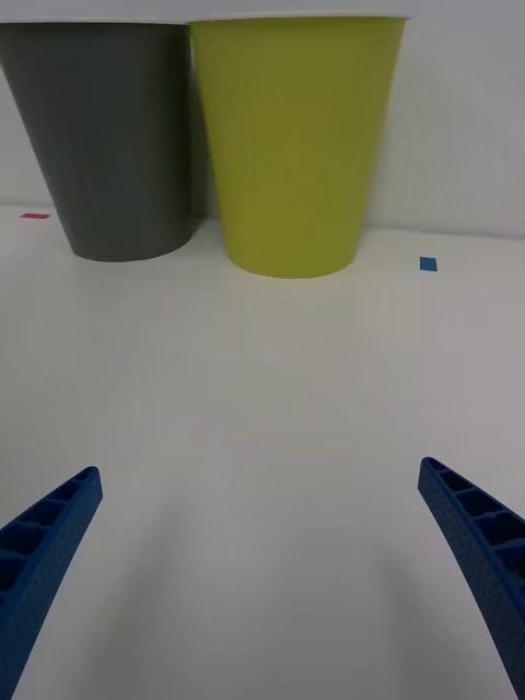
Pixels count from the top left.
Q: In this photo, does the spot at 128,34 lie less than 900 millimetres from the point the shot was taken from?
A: yes
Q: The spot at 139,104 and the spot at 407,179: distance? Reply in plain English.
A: roughly 334 millimetres
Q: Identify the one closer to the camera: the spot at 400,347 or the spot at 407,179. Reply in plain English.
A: The spot at 400,347 is the nearer one.
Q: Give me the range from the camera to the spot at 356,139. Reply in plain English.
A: Its depth is about 386 millimetres.
